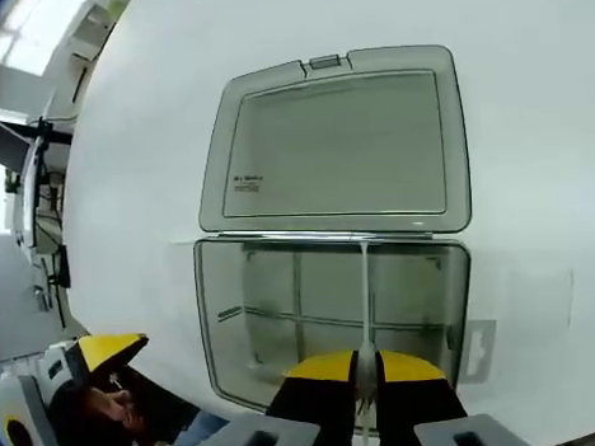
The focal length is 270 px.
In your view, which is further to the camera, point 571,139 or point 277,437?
point 571,139

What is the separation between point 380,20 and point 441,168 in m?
0.146

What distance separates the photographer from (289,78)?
17.2 centimetres

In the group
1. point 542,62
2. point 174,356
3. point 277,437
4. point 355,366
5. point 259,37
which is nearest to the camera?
point 277,437

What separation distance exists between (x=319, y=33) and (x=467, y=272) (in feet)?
0.712

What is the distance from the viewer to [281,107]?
17.9 cm

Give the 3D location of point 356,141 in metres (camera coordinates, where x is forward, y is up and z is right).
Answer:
(0.158, 0.051, 0.035)

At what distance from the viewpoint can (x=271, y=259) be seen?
19.7cm

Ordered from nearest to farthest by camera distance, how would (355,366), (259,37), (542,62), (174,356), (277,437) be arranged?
(277,437)
(355,366)
(542,62)
(259,37)
(174,356)

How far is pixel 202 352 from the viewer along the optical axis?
23.4 centimetres

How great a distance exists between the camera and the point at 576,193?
10.4 centimetres

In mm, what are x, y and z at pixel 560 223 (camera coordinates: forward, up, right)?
(111, 2, 166)

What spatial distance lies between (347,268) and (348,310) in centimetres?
2.9

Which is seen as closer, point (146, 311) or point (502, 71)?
point (502, 71)

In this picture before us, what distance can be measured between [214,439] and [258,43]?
11.11 inches

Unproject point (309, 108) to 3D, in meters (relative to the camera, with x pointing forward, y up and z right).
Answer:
(0.172, 0.078, 0.005)

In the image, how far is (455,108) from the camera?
0.390ft

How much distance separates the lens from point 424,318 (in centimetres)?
15.0

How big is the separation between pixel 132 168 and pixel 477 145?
1.203 feet

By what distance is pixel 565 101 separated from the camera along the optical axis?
105 mm

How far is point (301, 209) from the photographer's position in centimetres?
16.2

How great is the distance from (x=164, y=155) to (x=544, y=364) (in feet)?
1.289

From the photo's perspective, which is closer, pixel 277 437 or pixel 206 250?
pixel 277 437
